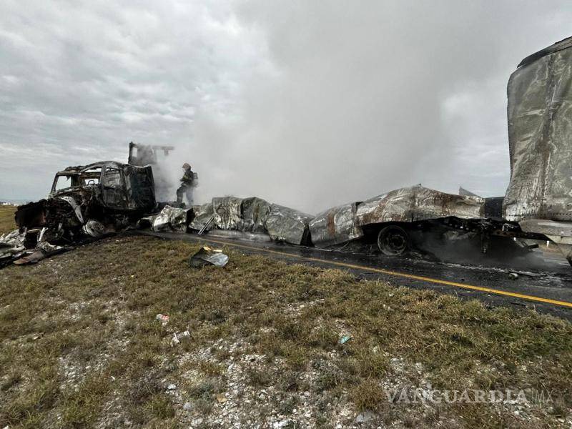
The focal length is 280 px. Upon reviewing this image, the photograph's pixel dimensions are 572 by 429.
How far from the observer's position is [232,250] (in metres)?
7.57

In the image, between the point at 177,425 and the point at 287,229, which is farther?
the point at 287,229

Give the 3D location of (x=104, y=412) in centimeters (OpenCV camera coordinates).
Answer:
(-169, 184, 257)

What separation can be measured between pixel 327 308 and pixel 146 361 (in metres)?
2.31

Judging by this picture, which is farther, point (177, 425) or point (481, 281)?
point (481, 281)

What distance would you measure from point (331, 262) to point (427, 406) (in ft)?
14.6

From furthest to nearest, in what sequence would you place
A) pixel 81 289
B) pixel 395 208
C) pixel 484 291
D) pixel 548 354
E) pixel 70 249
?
pixel 70 249 → pixel 395 208 → pixel 81 289 → pixel 484 291 → pixel 548 354

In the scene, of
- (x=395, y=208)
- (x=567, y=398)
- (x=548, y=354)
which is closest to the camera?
(x=567, y=398)

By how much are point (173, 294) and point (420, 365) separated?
4.00 m

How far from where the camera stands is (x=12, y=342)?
3.98 meters

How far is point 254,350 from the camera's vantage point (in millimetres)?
3137

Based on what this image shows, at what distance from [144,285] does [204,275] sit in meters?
1.17

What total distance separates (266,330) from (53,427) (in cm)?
214

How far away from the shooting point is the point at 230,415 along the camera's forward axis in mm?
2371

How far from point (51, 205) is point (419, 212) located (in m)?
11.8

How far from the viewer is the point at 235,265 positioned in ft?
20.5

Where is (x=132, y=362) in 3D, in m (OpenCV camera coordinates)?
(-1.75, 1.69, 3.16)

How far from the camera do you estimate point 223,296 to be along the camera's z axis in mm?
4590

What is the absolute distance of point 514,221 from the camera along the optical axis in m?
5.10

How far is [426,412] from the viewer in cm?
212

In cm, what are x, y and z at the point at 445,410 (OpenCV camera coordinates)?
(121, 149, 211)

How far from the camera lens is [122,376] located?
3.00 m

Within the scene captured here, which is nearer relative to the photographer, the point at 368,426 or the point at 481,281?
the point at 368,426
